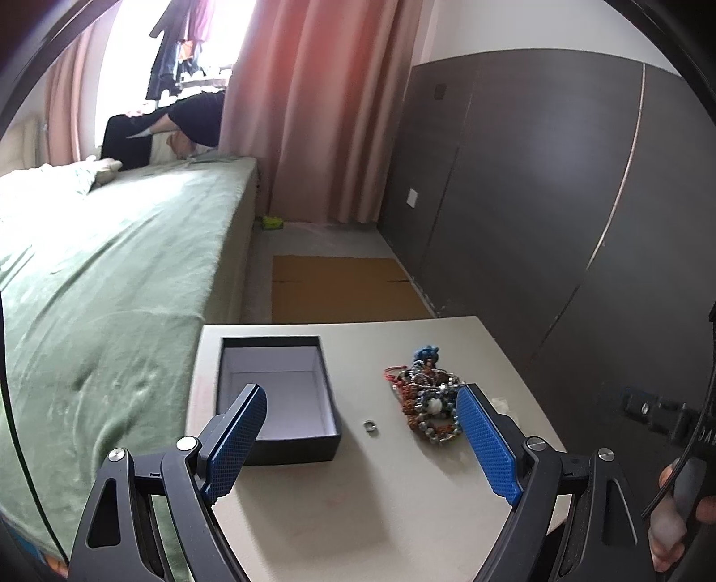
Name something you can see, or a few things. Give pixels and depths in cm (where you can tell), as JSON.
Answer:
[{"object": "dark wall", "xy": [559, 178], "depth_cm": 55.3}, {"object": "small white table", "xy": [358, 492], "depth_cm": 21.7}, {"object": "green cover", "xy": [103, 278]}, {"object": "small silver ring", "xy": [371, 425]}]

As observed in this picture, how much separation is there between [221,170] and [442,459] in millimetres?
1325

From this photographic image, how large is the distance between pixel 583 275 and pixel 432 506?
65.1 cm

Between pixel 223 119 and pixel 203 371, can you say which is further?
pixel 223 119

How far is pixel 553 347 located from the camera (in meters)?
0.623

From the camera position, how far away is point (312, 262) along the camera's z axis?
137.7 centimetres

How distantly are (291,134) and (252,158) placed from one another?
25.7 cm

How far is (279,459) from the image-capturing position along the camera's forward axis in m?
0.214

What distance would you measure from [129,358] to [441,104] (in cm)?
146.4

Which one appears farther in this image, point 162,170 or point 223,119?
point 223,119

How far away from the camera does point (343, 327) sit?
39.1 cm

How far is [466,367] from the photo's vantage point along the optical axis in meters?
0.368

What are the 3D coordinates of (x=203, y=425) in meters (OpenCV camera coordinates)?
(-0.159, 0.116, 0.231)

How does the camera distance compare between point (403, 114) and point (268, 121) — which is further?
point (403, 114)

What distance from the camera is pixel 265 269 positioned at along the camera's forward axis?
1.254 meters

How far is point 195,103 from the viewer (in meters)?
1.000

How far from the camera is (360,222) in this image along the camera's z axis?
176.4 centimetres

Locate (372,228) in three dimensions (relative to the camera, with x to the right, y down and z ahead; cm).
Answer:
(8.8, -57.2, 185.8)
